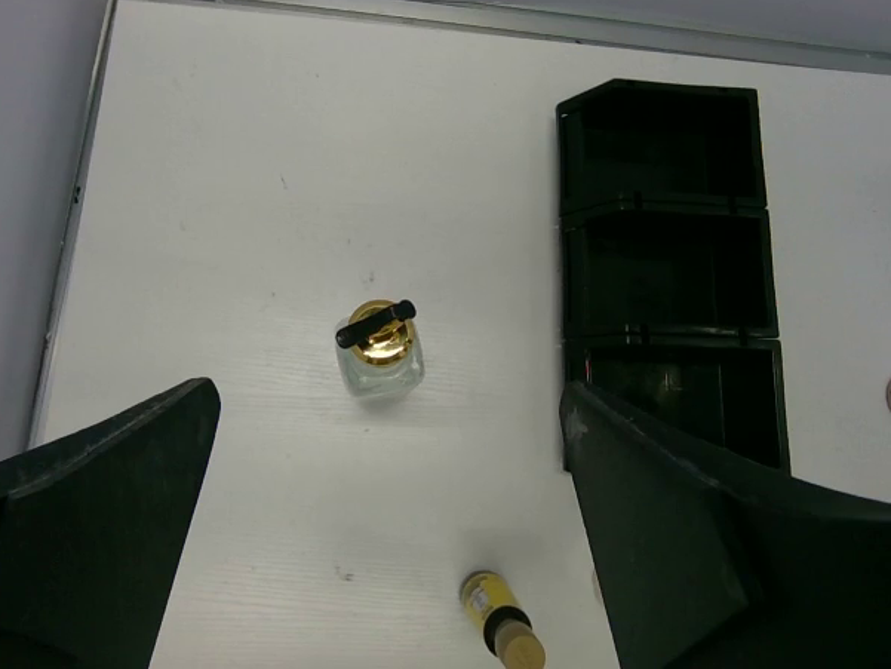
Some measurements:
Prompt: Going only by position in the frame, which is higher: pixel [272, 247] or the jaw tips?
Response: In the frame, pixel [272, 247] appears higher than the jaw tips.

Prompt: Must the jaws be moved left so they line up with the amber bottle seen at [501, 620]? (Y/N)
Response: N

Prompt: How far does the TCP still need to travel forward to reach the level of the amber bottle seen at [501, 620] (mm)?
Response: Roughly 14 mm ahead of the tips.

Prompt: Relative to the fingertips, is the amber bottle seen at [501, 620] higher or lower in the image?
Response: The amber bottle seen at [501, 620] is lower in the image.

